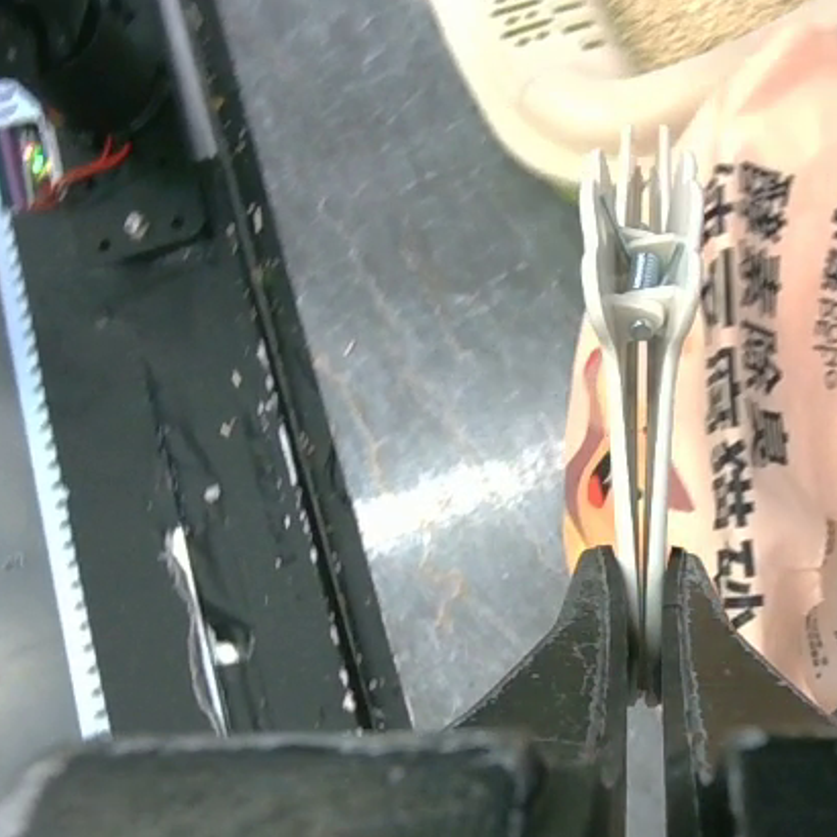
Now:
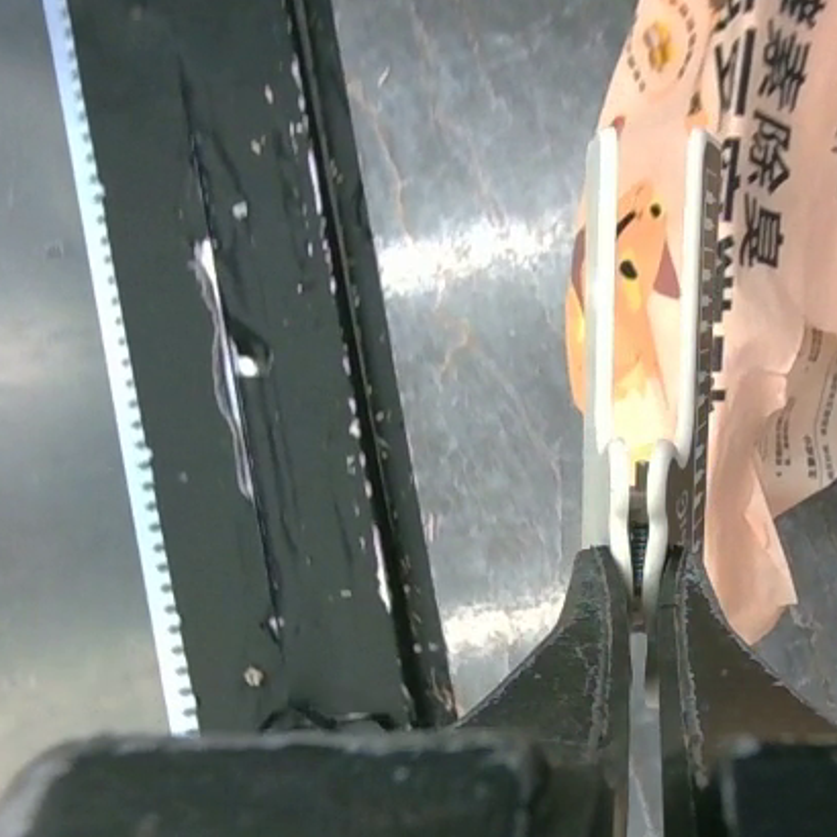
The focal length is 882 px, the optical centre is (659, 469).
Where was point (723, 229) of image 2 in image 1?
[732, 435]
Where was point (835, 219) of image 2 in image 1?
[829, 411]
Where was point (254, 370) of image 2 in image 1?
[234, 656]
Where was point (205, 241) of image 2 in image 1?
[176, 530]
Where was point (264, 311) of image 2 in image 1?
[242, 592]
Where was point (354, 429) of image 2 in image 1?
[348, 703]
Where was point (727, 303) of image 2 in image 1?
[749, 505]
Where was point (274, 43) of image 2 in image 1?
[239, 332]
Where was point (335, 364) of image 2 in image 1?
[322, 636]
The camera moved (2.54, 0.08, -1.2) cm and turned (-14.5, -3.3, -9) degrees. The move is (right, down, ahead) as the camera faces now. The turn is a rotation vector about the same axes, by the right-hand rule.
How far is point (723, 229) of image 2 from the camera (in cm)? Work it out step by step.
Same point in image 1: (732, 435)
Lens distortion: small
Corrected for the turn = (732, 435) rotated by (14.5, 3.3, 9) degrees = (810, 221)
Disparity in x = 810 − 723 = 87 px
Pixels from centre = 810 − 659 = 151 px
Depth = (focal length × move right − pixels from centre × move ahead) / disparity = (882 × 2.54 − 151 × (-1.2)) / 87 = (2240.28 − (-181.2)) / 87 = 2421.48 / 87 = 27.8 cm
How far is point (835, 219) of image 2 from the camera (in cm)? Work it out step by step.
Same point in image 1: (829, 411)
Lens distortion: small
Corrected for the turn = (829, 411) rotated by (14.5, 3.3, 9) degrees = (917, 210)
Disparity in x = 917 − 835 = 82 px
Pixels from centre = 917 − 659 = 258 px
Depth = (focal length × move right − pixels from centre × move ahead) / disparity = (882 × 2.54 − 258 × (-1.2)) / 82 = (2240.28 − (-309.6)) / 82 = 2549.88 / 82 = 31.1 cm
